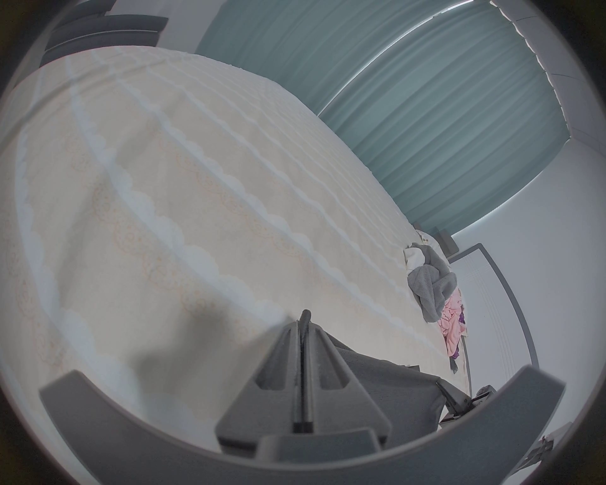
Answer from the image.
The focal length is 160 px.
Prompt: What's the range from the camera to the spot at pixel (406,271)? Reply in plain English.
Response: The spot at pixel (406,271) lies at roughly 366 mm from the camera.

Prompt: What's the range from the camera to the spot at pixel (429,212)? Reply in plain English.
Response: The spot at pixel (429,212) lies at roughly 1303 mm from the camera.

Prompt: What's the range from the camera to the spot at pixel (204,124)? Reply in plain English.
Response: The spot at pixel (204,124) lies at roughly 153 mm from the camera.

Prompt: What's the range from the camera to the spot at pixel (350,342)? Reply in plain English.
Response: The spot at pixel (350,342) lies at roughly 137 mm from the camera.

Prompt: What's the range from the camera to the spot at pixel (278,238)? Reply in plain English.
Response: The spot at pixel (278,238) lies at roughly 144 mm from the camera.

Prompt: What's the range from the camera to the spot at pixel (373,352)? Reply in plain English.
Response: The spot at pixel (373,352) lies at roughly 150 mm from the camera.

